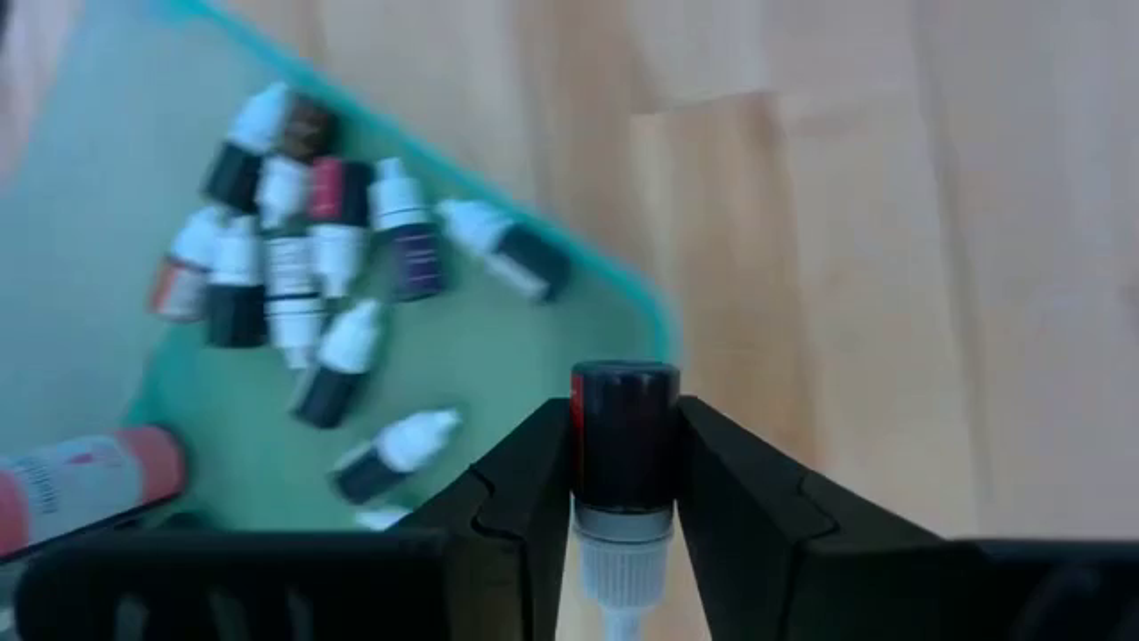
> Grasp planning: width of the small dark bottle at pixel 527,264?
Approximately 1.7 centimetres.
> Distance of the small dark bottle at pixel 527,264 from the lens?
Approximately 18.2 centimetres.
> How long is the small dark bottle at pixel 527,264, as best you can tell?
Approximately 5.1 centimetres.
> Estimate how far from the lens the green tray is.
Approximately 22.9 centimetres.
